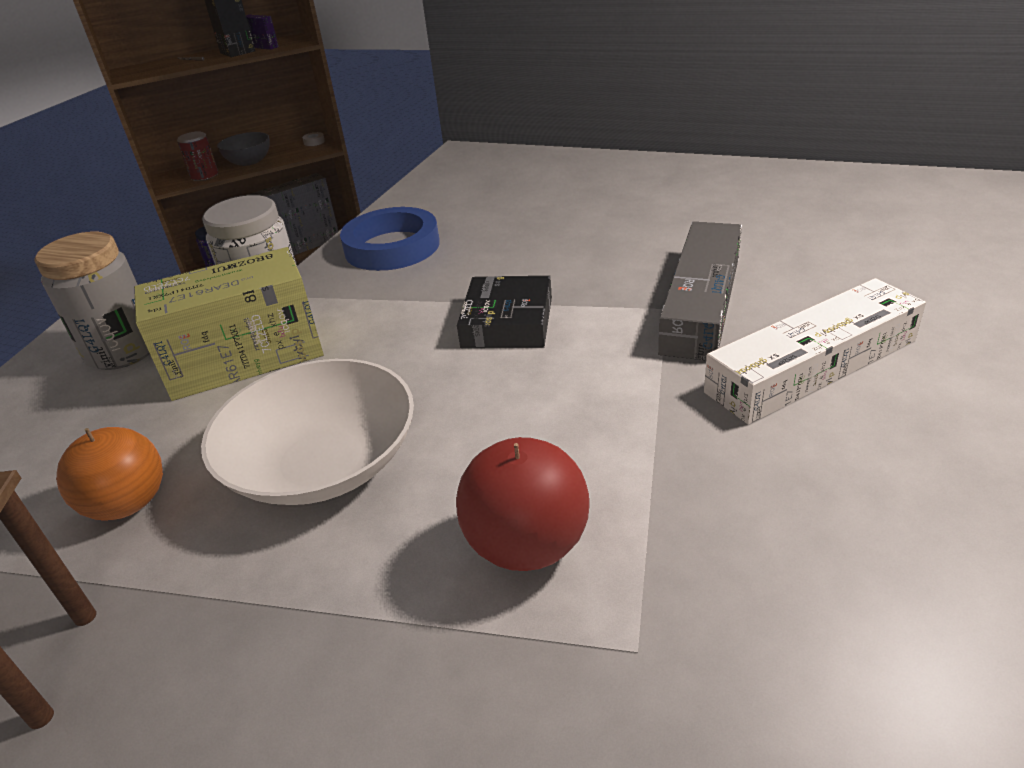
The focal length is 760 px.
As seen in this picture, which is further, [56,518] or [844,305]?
[844,305]

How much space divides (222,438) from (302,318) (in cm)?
14.0

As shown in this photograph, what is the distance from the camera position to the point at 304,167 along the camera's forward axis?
7.448ft

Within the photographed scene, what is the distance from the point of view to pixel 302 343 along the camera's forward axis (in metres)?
0.661

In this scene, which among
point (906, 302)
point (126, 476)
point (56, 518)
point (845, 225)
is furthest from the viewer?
point (845, 225)

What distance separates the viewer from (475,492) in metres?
0.434

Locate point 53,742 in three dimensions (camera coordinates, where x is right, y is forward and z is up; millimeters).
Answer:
(-244, 405, -191)

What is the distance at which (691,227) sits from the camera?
0.730m

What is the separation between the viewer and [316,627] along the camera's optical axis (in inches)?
17.64

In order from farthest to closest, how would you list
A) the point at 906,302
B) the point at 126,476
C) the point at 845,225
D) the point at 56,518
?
the point at 845,225 > the point at 906,302 > the point at 56,518 > the point at 126,476

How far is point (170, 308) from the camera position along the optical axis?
0.605 metres

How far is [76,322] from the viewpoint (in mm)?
652

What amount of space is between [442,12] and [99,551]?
0.791 metres

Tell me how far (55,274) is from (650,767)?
22.92 inches

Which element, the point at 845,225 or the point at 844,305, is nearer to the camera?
the point at 844,305

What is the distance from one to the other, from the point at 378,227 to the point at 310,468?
38.8 cm

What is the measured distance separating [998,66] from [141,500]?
920mm

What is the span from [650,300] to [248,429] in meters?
0.369

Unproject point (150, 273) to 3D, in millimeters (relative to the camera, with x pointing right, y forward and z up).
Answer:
(-1375, 2896, 420)

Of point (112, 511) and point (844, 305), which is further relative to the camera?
point (844, 305)

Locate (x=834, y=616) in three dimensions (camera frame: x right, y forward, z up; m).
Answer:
(0.179, 0.424, -0.129)

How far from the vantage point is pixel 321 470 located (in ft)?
1.805

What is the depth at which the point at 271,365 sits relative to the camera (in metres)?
0.660
